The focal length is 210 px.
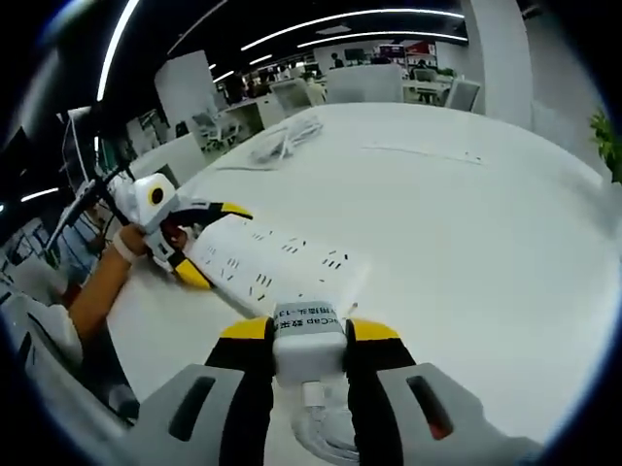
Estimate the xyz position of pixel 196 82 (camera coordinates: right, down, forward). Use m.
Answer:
(-2.488, -3.311, 3.049)

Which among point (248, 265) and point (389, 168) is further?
point (389, 168)

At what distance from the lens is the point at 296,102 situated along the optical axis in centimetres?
183.7

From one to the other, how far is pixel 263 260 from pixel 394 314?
0.439 ft

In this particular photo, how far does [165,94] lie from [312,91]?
3669 millimetres

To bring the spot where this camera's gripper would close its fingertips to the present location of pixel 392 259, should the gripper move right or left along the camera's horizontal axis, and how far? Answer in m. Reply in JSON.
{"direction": "right", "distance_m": 0.074}

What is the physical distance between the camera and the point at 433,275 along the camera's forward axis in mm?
176

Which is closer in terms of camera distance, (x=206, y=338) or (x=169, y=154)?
(x=206, y=338)

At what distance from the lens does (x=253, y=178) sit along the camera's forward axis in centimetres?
41.4

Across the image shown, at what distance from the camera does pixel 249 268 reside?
200mm

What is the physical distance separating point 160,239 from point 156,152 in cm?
220.9

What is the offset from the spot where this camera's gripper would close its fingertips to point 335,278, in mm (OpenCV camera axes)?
(10, -16, 47)

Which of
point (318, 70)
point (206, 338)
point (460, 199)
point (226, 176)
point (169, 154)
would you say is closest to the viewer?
point (206, 338)

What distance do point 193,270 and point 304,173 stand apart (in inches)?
10.22

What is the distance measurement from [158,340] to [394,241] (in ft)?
1.011

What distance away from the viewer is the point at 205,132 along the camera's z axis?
314.8cm

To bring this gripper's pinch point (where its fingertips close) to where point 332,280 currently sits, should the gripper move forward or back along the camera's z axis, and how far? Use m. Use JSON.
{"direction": "forward", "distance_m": 0.046}

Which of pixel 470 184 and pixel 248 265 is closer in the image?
pixel 248 265

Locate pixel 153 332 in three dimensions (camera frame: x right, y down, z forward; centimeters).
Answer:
(-20.2, 12.7, 18.2)

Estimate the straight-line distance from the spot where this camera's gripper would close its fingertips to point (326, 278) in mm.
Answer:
51

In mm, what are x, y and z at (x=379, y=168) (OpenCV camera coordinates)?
(123, -117, 341)

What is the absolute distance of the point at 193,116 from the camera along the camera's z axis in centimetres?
311.8

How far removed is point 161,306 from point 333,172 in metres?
0.353

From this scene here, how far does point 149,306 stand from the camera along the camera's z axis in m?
0.214

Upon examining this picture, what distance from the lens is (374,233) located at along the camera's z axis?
0.766 ft

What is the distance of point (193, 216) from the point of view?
27.7cm

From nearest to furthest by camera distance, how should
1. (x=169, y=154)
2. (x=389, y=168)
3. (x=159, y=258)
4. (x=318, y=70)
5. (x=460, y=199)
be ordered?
(x=159, y=258)
(x=460, y=199)
(x=389, y=168)
(x=169, y=154)
(x=318, y=70)
